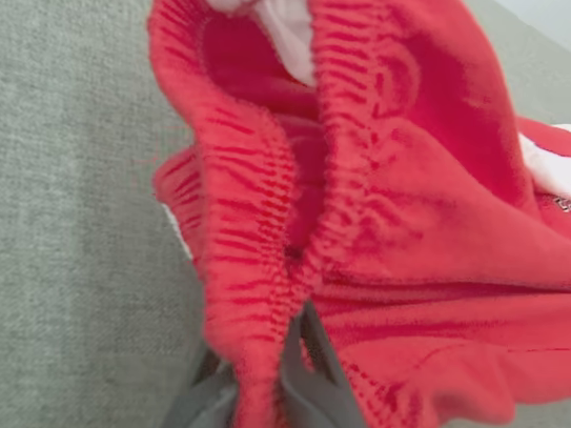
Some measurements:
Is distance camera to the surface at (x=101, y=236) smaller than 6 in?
Yes
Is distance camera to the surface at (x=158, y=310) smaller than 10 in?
Yes
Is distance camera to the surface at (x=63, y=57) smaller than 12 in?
Yes
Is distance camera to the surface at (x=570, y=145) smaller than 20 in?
Yes
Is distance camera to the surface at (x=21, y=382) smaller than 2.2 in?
No
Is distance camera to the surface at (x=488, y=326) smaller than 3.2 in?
No
